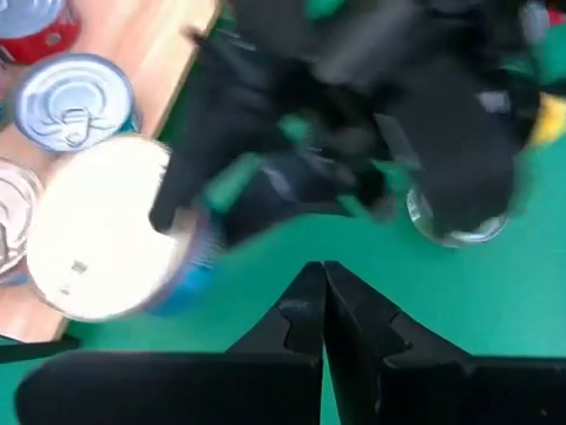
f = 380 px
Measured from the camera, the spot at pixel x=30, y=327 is 259 mm away.
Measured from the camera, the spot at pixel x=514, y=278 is 353 mm away.
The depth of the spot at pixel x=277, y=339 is 64 mm.
